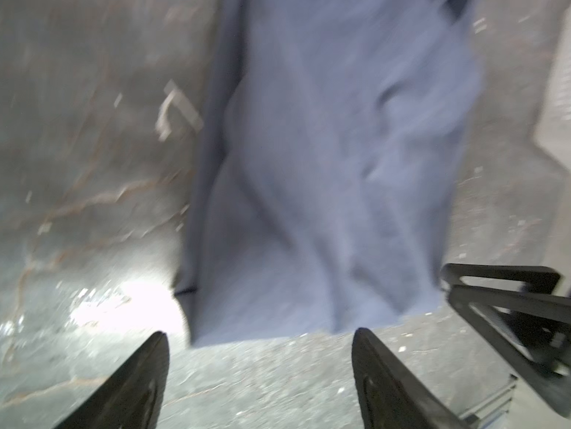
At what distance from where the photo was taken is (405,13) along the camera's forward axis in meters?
0.153

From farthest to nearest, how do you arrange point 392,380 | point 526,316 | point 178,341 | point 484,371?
1. point 484,371
2. point 526,316
3. point 178,341
4. point 392,380

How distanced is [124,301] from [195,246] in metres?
0.047

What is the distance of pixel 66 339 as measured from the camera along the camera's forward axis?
11.7cm

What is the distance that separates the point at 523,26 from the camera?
0.344 m

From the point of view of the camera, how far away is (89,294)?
0.120 m

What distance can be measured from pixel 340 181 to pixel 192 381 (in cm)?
15.6

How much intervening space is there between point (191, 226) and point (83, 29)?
0.331 feet

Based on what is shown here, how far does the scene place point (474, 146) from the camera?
12.79 inches

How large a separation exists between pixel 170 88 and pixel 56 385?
15.7 cm

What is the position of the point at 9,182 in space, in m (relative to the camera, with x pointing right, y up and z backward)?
(-0.121, 0.013, -0.096)

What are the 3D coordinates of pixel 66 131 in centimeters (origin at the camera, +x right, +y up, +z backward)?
(-10.2, 3.6, -10.5)

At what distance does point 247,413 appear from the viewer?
0.193 meters

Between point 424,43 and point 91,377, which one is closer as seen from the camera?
point 91,377

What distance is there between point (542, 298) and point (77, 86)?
283 mm

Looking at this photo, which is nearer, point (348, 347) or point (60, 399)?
point (60, 399)

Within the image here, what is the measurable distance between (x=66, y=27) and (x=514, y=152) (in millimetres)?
520

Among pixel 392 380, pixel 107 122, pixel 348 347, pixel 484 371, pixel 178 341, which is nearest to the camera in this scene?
pixel 392 380

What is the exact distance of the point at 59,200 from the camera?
107mm

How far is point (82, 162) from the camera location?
110 mm

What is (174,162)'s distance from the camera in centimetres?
13.3

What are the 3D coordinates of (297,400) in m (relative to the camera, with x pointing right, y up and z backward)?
(0.009, -0.153, -0.222)

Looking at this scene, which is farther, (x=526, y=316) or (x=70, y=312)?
(x=526, y=316)
